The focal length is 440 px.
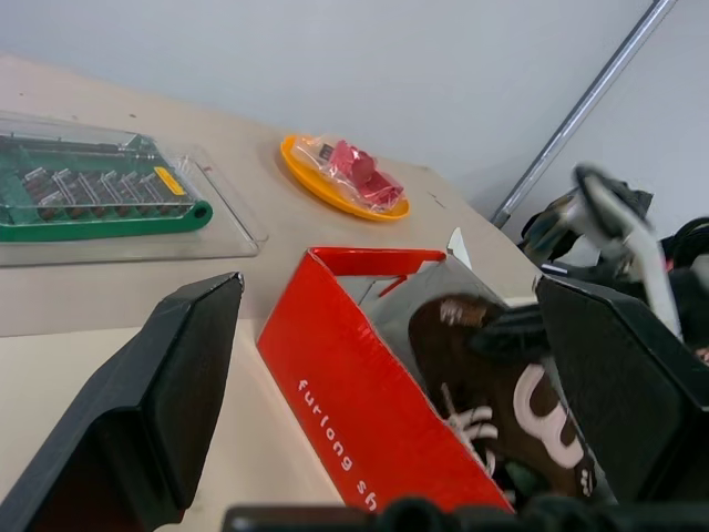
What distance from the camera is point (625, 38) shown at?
99.6 centimetres

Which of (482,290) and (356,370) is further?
(482,290)

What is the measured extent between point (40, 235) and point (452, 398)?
27.3 centimetres

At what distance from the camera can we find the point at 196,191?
0.356 meters

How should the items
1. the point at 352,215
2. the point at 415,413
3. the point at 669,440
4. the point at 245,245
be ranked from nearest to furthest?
the point at 669,440, the point at 415,413, the point at 245,245, the point at 352,215

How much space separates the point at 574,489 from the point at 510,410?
53 millimetres

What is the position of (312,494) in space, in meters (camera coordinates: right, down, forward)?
(-0.022, 0.118, 0.225)

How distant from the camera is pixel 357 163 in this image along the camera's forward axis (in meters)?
0.561

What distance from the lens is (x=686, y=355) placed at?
6.6 cm

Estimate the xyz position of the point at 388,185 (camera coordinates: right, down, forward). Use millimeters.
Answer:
(45, -109, 582)

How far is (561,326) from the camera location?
3.69 inches

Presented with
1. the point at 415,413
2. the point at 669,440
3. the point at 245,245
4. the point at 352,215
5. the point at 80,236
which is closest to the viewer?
the point at 669,440

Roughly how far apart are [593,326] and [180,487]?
7.6 centimetres

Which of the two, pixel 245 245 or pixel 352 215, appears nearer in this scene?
pixel 245 245

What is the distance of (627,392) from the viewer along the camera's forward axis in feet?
0.230

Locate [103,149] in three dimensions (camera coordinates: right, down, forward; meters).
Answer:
(-0.197, -0.094, 0.340)

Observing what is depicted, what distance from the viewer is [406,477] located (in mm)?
210

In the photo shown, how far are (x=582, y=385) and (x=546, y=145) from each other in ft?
3.817

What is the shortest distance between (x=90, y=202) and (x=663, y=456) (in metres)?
0.324

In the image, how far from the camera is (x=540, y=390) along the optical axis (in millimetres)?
253

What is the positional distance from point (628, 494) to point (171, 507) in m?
0.073

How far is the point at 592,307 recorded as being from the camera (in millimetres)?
81
